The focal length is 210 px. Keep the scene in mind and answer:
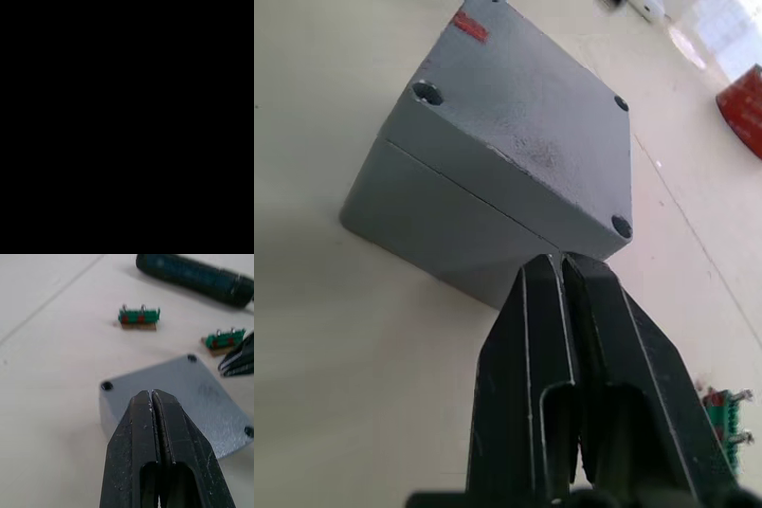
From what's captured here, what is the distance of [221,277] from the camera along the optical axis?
10.33 inches

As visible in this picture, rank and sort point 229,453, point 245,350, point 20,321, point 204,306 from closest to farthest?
1. point 229,453
2. point 245,350
3. point 20,321
4. point 204,306

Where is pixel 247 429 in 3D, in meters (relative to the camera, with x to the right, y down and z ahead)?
(0.073, 0.029, 0.126)

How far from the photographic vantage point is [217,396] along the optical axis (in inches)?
5.54

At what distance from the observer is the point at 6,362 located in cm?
20.4

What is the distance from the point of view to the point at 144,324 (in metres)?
0.25

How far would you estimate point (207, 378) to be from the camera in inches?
5.76

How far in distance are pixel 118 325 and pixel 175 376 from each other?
0.440 ft

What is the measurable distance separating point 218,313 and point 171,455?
0.941 ft

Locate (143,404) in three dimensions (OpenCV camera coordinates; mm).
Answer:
(6, 8, 77)

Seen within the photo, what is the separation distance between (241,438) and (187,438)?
0.08 meters

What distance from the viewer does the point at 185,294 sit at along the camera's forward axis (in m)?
0.31

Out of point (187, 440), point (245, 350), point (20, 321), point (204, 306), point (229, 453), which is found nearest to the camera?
point (187, 440)

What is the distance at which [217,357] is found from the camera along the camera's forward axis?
0.772 feet

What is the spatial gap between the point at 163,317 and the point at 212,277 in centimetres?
7.8

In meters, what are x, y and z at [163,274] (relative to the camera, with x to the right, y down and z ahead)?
(0.050, -0.145, 0.286)

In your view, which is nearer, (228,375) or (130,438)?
(130,438)

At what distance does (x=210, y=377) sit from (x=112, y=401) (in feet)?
0.23

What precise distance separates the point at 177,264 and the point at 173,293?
41mm

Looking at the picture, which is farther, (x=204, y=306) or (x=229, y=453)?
(x=204, y=306)

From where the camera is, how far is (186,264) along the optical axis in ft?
0.90

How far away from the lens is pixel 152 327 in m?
0.25

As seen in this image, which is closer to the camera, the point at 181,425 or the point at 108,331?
the point at 181,425
